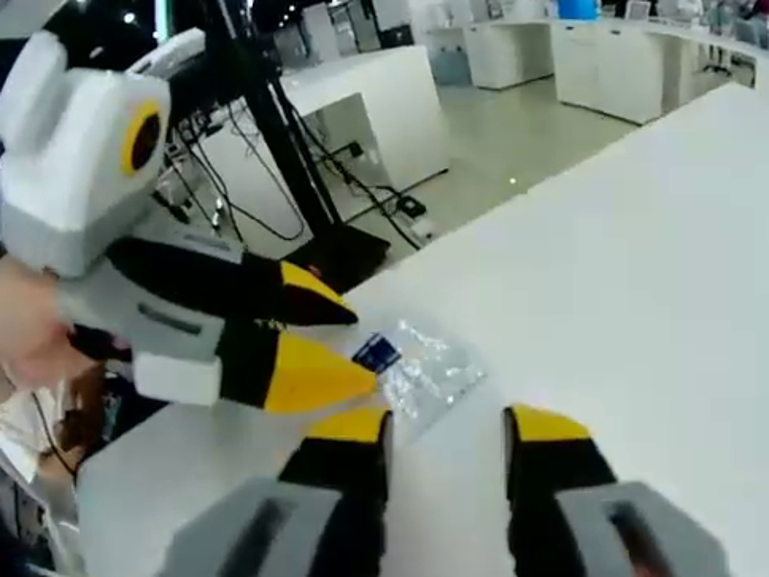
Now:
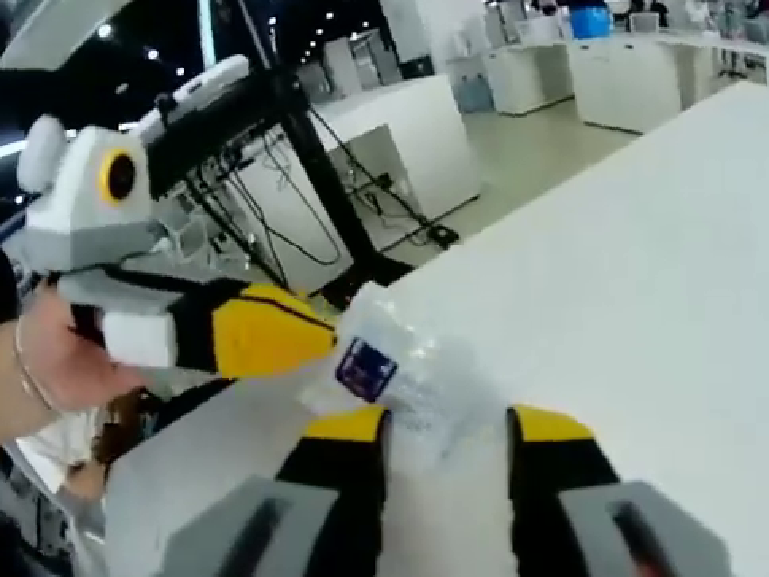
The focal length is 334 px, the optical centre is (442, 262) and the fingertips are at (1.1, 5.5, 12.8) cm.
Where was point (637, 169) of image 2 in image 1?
[628, 166]
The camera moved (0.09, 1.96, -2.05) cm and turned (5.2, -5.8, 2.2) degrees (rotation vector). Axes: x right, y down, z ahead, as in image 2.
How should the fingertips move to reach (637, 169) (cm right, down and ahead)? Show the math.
In image 1: (628, 166)
Lens distortion: too large to triangulate
Depth ≈ 24.0 cm
Right of the camera ≈ 16.6 cm
Down from the camera ≈ -7.9 cm
Offset = (right, down, depth) - fingertips = (16.6, -7.9, 24.0) - (1.1, 5.5, 12.8) = (15.5, -13.4, 11.2) cm
Between the fingers? no
